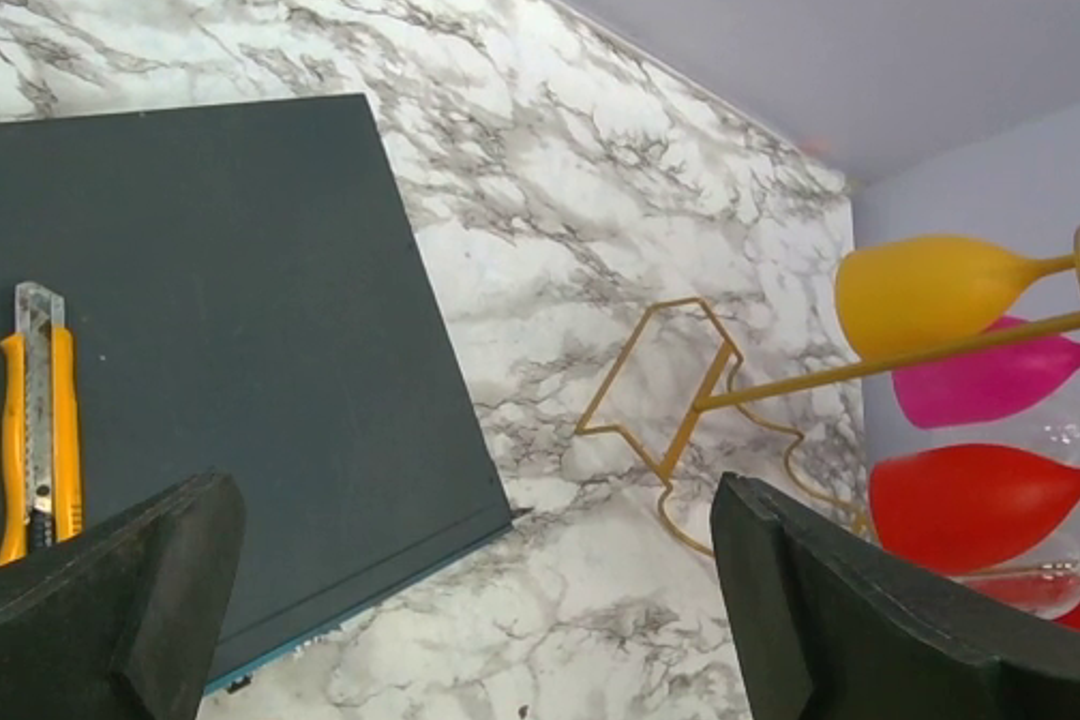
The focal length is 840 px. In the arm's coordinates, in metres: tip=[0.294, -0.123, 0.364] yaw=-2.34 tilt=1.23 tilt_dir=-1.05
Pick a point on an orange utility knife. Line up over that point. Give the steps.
Orange utility knife: at (41, 459)
Going straight down, the gripper lands at: (63, 567)
Gap right in the picture ≈ -0.025 m
Gap up in the picture ≈ 0.044 m
Picture right, in the arm's axes = (cos(yaw), sin(yaw)) = (cos(-2.34), sin(-2.34)) = (-0.696, -0.718)
Picture up, in the arm's axes = (-sin(yaw), cos(yaw)) = (0.718, -0.696)
Move = gap right · picture right + gap up · picture up = -0.025 · (-0.696, -0.718) + 0.044 · (0.718, -0.696) = (0.049, -0.013) m
Goal = tip + move = (0.294, -0.123) + (0.049, -0.013) = (0.343, -0.136) m
Length of the move = √(0.049² + (-0.013)²) = 0.051 m
Lined up before the move (within 0.02 m)? 0.051 ≥ 0.02, so no
